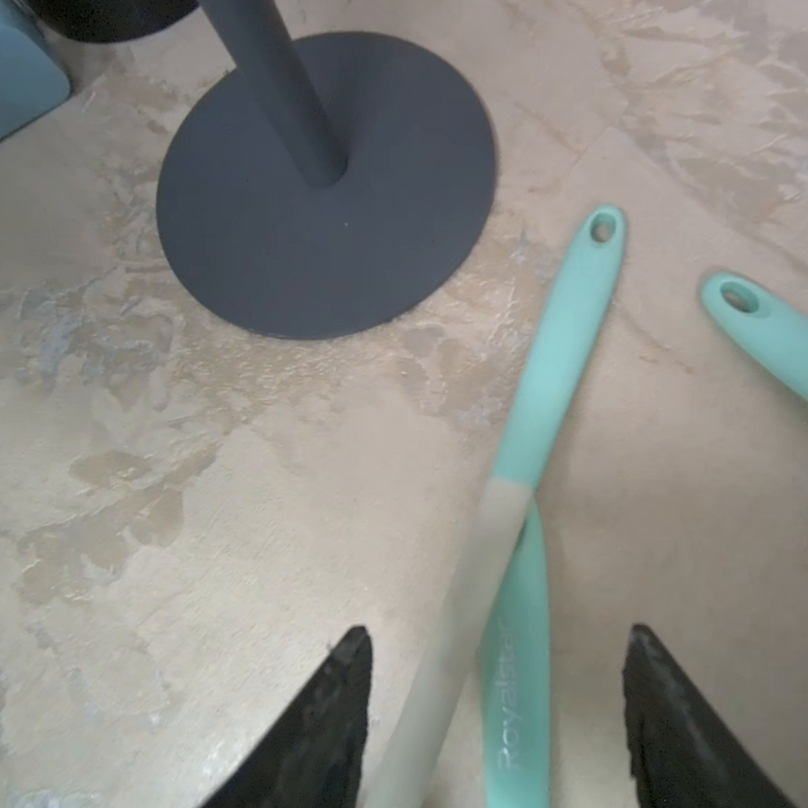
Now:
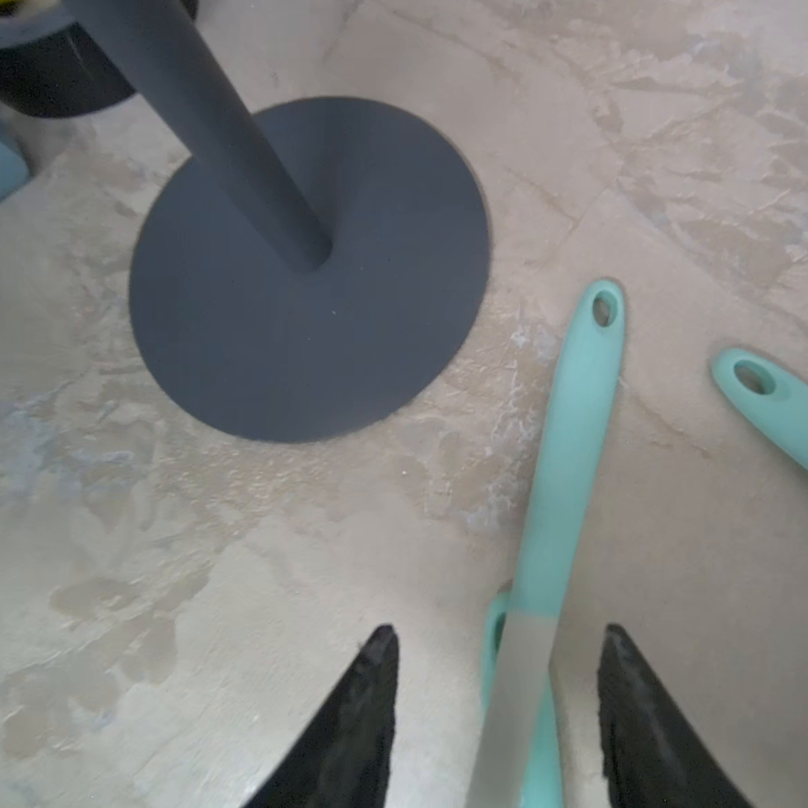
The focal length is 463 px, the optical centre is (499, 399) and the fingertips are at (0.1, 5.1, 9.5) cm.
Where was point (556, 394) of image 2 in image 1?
[550, 307]
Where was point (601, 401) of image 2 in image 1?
[593, 315]
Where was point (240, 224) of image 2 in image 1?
[263, 142]
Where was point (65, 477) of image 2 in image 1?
[89, 361]
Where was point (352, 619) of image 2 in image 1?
[347, 499]
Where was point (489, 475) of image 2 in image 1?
[483, 379]
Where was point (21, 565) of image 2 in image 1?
[45, 436]
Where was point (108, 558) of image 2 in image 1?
[125, 435]
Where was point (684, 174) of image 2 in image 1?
[686, 116]
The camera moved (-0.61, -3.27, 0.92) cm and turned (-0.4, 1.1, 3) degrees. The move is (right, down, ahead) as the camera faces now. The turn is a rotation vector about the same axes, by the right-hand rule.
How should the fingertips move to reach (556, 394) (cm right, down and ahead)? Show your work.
Match in image 1: (550, 307)
Lens distortion: small
Corrected for the turn = (550, 307) rotated by (0.4, -1.1, -3) degrees = (536, 301)
Parallax in y = 301 - 394 = -93 px
Pixels from centre = 301 - 399 = -98 px
Depth = (focal length × move down - pixels from centre × move ahead) / parallax = (463 × (-3.27) - (-98) × 0.92) / (-93) = (-1514.01 - (-90.16)) / (-93) = -1423.85 / (-93) = 15.3 cm
Right of the camera = (x - centre x) × depth / focal length = (556 - 499) × 15.3 / 463 = 1.9 cm
Down from the camera = (y - centre y) × depth / focal length = (394 - 399) × 15.3 / 463 = -0.2 cm
From the fingertips = (right, down, depth) - fingertips = (1.9, -0.2, 15.3) - (0.1, 5.1, 9.5) = (1.8, -5.3, 5.8) cm
Is that point where the fingertips would close? no
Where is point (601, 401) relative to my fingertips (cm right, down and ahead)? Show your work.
Match in image 1: (593, 315)
Lens distortion: small
Corrected for the turn = (593, 315) rotated by (0.4, -1.1, -3) degrees = (579, 307)
Parallax in y = 307 - 401 = -94 px
Pixels from centre = 307 - 399 = -92 px
Depth = (focal length × move down - pixels from centre × move ahead) / parallax = (463 × (-3.27) - (-92) × 0.92) / (-94) = (-1514.01 - (-84.64)) / (-94) = -1429.37 / (-94) = 15.2 cm
Right of the camera = (x - centre x) × depth / focal length = (601 - 499) × 15.2 / 463 = 3.3 cm
Down from the camera = (y - centre y) × depth / focal length = (401 - 399) × 15.2 / 463 = 0.1 cm
From the fingertips = (right, down, depth) - fingertips = (3.3, 0.1, 15.2) - (0.1, 5.1, 9.5) = (3.2, -5.0, 5.7) cm
Is that point where the fingertips would close? no
